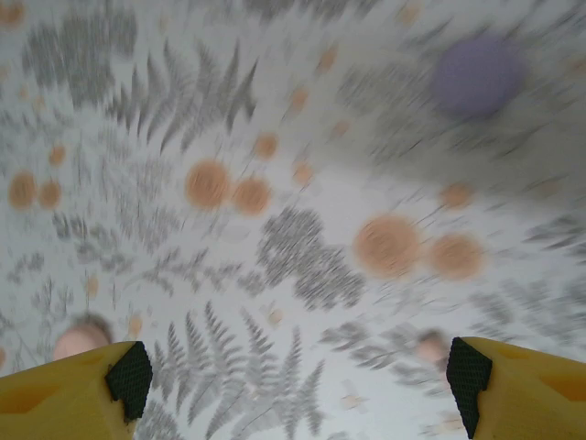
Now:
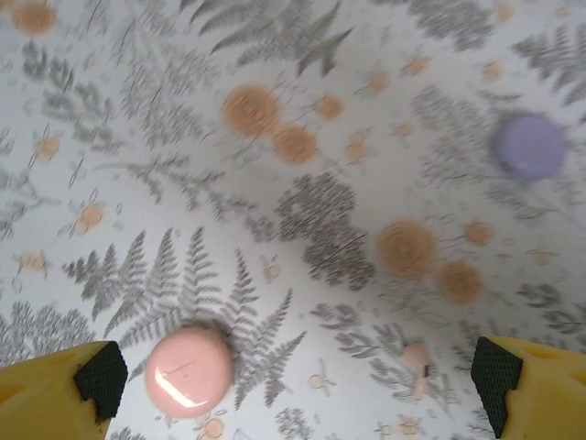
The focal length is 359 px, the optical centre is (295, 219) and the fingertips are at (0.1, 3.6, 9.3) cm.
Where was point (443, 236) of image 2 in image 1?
[419, 216]
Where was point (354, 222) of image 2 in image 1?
[328, 241]
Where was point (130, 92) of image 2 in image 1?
[122, 216]
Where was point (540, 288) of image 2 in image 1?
[556, 223]
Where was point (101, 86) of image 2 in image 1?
[103, 222]
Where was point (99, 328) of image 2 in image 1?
[171, 409]
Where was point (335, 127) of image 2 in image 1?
[278, 161]
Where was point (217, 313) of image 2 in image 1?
[246, 369]
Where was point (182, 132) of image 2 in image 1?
[166, 229]
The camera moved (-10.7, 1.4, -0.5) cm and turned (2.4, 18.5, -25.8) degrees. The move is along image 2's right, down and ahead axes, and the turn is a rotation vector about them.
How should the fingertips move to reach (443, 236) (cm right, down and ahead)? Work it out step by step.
Match in image 1: (419, 216)
Lens distortion: small
Corrected for the turn = (419, 216) rotated by (-2.4, -18.5, 25.8) degrees = (289, 257)
Disparity in x = 289 − 443 = -154 px
Pixels from centre = 289 − 295 = -6 px
Depth = (focal length × move right − pixels from centre × move ahead) / disparity = (359 × (-10.7) − (-6) × (-0.5)) / (-154) = (-3841.3 − 3) / (-154) = -3844.3 / (-154) = 25.0 cm
Right of the camera = (x − centre x) × depth / focal length = (443 − 295) × 25.0 / 359 = 10.3 cm
Down from the camera = (y − centre y) × depth / focal length = (236 − 219) × 25.0 / 359 = 1.2 cm
From the fingertips = (right, down, depth) − fingertips = (10.3, 1.2, 25.0) − (0.1, 3.6, 9.3) = (10.2, -2.4, 15.7) cm
Between the fingers? no
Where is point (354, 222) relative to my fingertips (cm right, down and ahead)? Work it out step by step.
Match in image 1: (328, 241)
Lens distortion: small
Corrected for the turn = (328, 241) rotated by (-2.4, -18.5, 25.8) degrees = (197, 243)
Disparity in x = 197 − 354 = -157 px
Pixels from centre = 197 − 295 = -98 px
Depth = (focal length × move right − pixels from centre × move ahead) / disparity = (359 × (-10.7) − (-98) × (-0.5)) / (-157) = (-3841.3 − 49) / (-157) = -3890.3 / (-157) = 24.8 cm
Right of the camera = (x − centre x) × depth / focal length = (354 − 295) × 24.8 / 359 = 4.1 cm
Down from the camera = (y − centre y) × depth / focal length = (222 − 219) × 24.8 / 359 = 0.2 cm
From the fingertips = (right, down, depth) − fingertips = (4.1, 0.2, 24.8) − (0.1, 3.6, 9.3) = (4.0, -3.4, 15.5) cm
Between the fingers? no
